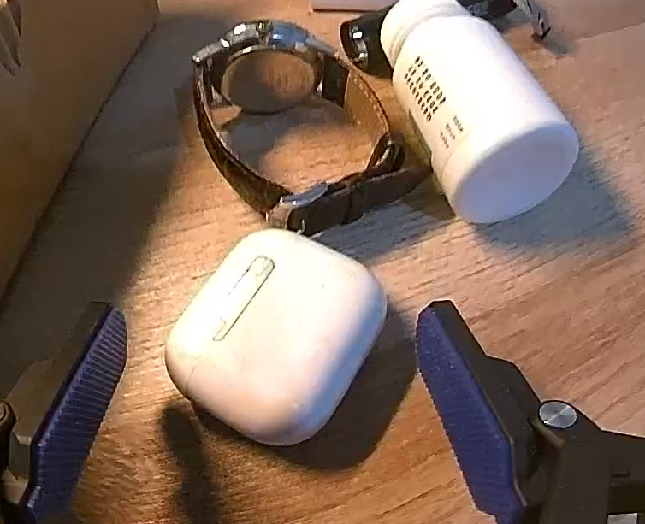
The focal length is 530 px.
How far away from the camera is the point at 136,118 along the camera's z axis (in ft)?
0.626

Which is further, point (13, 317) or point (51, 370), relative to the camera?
point (13, 317)

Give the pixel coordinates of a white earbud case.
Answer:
(280, 343)

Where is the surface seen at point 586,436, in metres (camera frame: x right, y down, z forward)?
(0.043, 0.030, 0.075)

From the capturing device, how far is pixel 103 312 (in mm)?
105

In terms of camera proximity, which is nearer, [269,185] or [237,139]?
[269,185]

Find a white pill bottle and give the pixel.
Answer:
[484, 113]

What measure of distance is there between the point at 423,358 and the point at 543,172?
2.65 inches

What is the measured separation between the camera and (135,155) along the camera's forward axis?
18.2 centimetres

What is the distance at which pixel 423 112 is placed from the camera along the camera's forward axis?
0.493 feet

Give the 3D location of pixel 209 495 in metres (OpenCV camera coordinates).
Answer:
(-0.027, 0.061, 0.124)

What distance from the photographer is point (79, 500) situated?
12.0cm

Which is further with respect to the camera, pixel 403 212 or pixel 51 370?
pixel 403 212

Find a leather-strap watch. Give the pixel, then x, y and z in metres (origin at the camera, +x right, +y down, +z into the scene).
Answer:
[286,113], at (-0.013, -0.055, 0.190)

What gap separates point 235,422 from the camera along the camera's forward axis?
11.9 centimetres

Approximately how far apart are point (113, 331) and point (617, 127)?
19.0 centimetres

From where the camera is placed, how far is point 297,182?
17.4cm

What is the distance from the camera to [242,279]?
131 mm

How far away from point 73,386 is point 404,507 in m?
0.084

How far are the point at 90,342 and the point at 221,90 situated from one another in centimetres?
10.6
